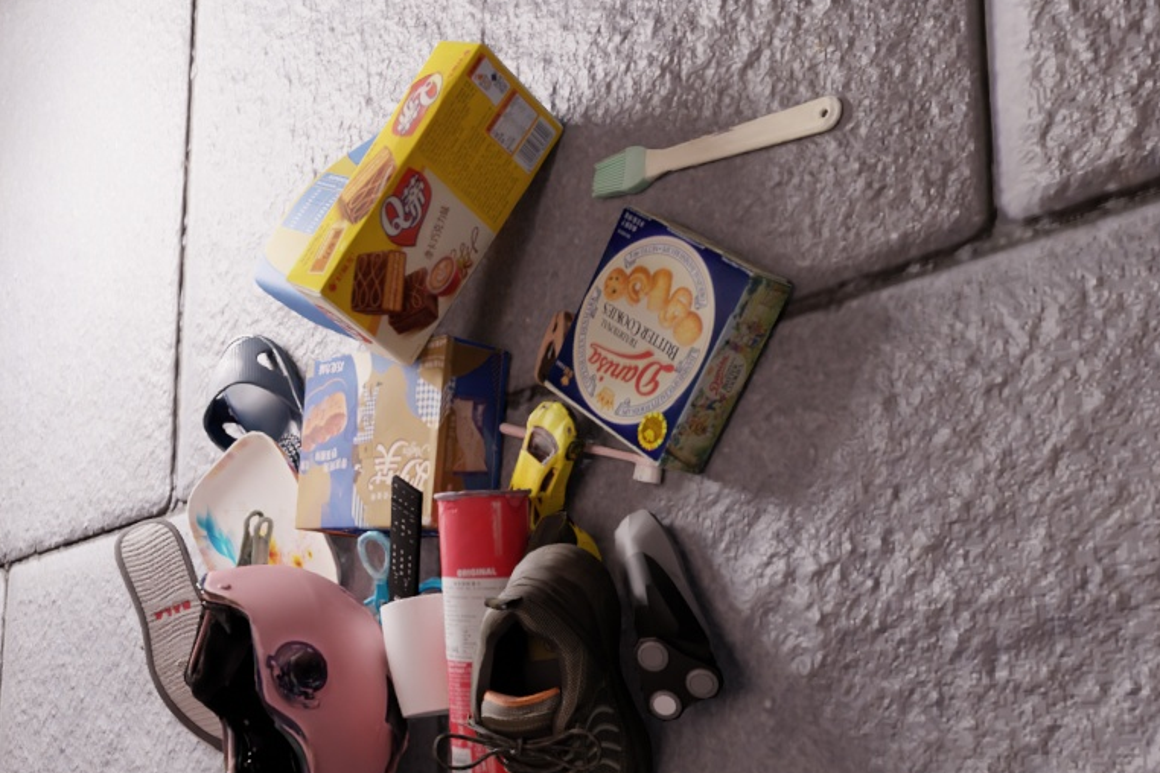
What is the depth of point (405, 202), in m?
1.065
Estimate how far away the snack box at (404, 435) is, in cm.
118.7
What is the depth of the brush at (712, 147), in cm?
97.6
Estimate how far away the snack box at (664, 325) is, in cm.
96.9
